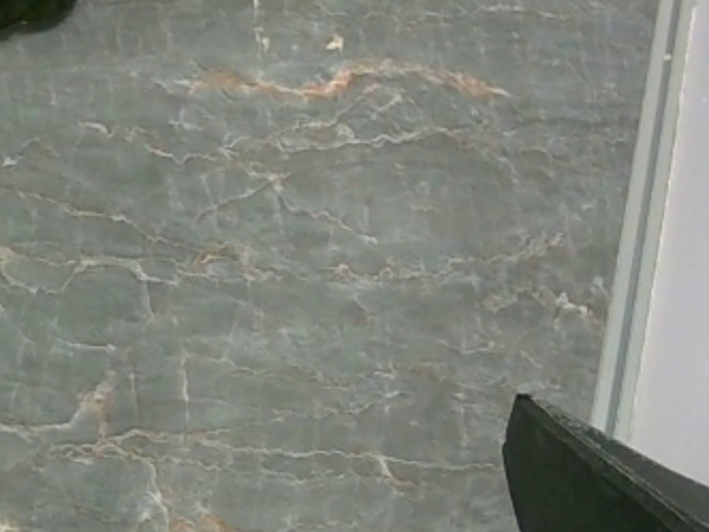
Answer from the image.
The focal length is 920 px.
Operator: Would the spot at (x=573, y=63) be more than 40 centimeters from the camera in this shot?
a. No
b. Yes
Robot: b
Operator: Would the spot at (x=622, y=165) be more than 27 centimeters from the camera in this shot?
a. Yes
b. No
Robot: a
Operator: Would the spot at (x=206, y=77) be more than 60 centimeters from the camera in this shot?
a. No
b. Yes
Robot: a
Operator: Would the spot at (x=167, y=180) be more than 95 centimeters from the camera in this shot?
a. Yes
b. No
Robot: b
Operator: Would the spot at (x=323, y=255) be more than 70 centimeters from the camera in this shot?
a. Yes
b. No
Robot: b
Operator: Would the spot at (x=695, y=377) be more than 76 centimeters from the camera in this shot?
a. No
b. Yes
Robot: a
